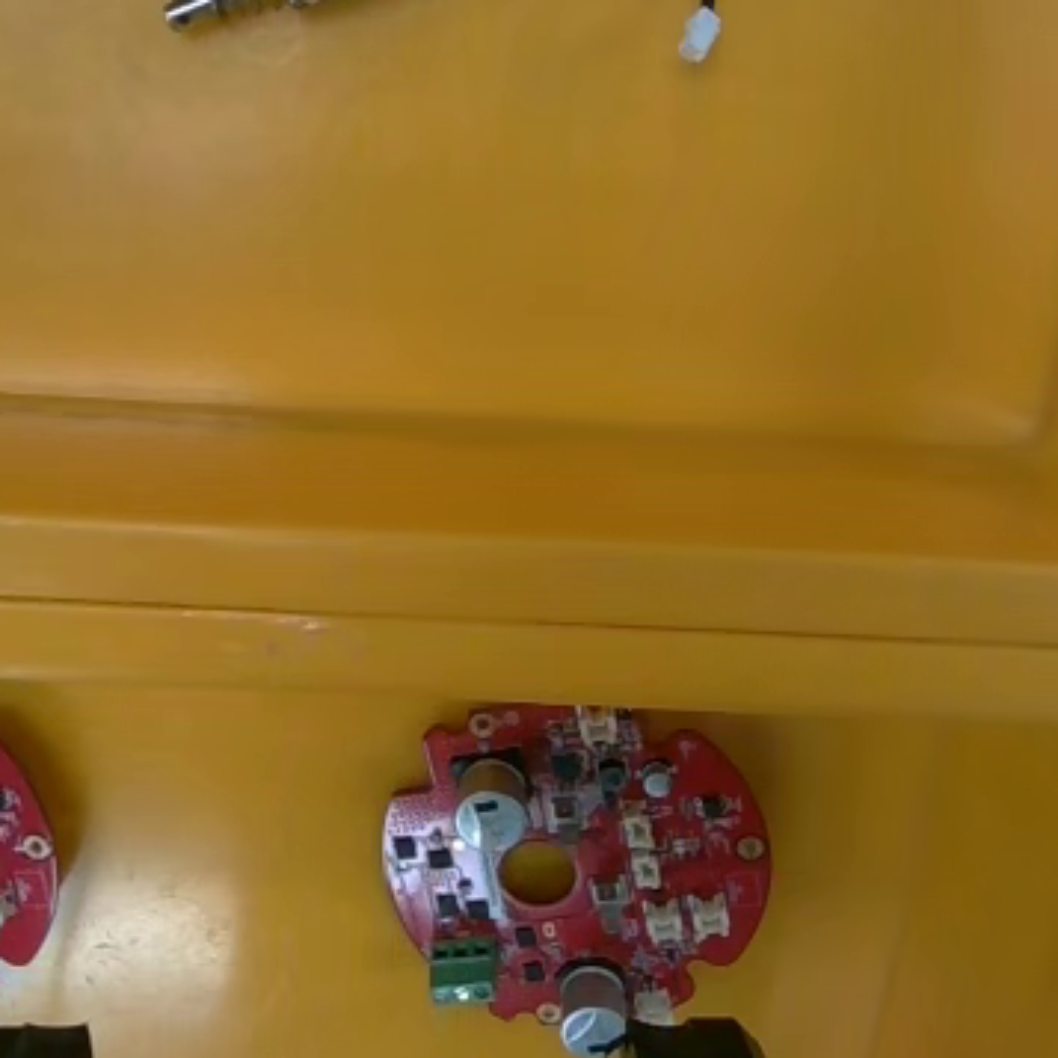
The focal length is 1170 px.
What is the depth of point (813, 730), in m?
0.278
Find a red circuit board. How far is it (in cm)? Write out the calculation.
Pixel: (659, 872)
Edges: (386, 863), (769, 863)
Apparent size = 769 - 386 = 383 px
True size ≈ 9.1 cm
Depth = focal length × true size / apparent size = 1170 × 9.1 / 383 = 27.8 cm
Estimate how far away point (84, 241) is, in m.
0.241
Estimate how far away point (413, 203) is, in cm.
24.0
